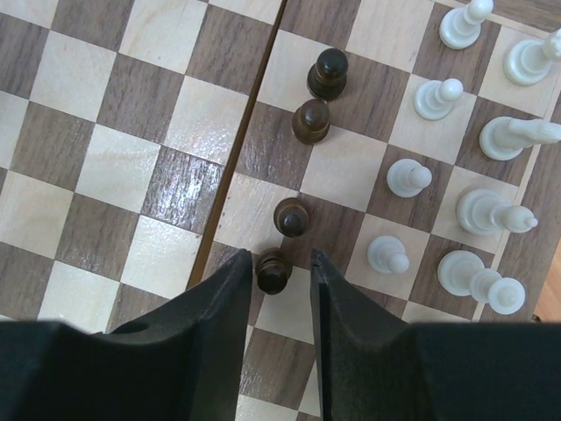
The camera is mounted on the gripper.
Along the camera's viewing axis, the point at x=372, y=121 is 6 inches out.
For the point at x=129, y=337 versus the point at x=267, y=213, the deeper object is the point at x=267, y=213.
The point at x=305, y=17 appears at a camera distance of 6 inches.
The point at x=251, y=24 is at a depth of 6 inches.
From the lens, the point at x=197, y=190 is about 6 inches away.
